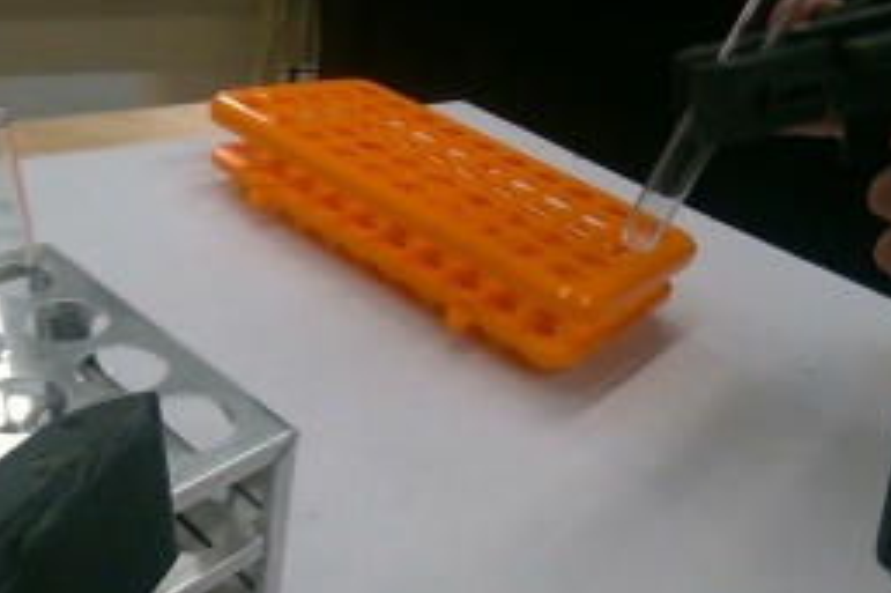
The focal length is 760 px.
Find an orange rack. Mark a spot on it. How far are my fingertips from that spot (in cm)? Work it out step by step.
Where the fingertips would meet: pixel (514, 422), depth: about 11.2 cm
Orange rack: pixel (438, 209), depth: about 34.2 cm
Ahead = object depth - fingertip depth = 34.2 - 11.2 = 23.0 cm
Right of the fingertips: about -1.4 cm
Down from the fingertips: about -9.2 cm
Total distance = sqrt(ahead^2 + right^2 + down^2) = sqrt(23.0^2 + (-1.4)^2 + (-9.2)^2) = 24.8 cm
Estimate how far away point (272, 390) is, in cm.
29.4
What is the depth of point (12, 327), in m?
0.17
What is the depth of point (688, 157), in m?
0.23
